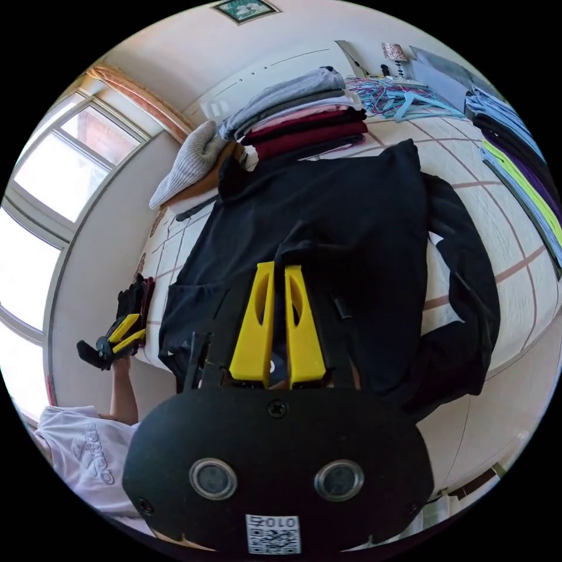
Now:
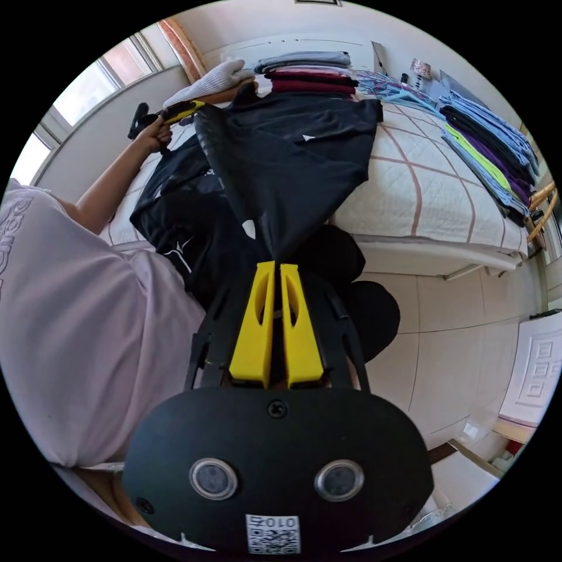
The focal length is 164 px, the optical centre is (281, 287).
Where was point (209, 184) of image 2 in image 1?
hidden
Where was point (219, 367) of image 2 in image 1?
on the gripper
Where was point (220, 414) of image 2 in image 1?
on the gripper
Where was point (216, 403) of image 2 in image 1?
on the gripper
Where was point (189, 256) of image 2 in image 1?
hidden
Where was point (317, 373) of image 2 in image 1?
on the gripper
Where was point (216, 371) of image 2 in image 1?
on the gripper
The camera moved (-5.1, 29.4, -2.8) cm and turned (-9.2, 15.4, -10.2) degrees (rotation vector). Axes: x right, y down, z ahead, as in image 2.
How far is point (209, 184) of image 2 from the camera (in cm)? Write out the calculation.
In image 1: hidden, so can't triangulate
Depth by eye ≈ 29.4 cm
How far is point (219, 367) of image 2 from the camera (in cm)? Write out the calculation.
In image 1: it moves with the camera, so can't triangulate
Depth by eye ≈ 6.1 cm
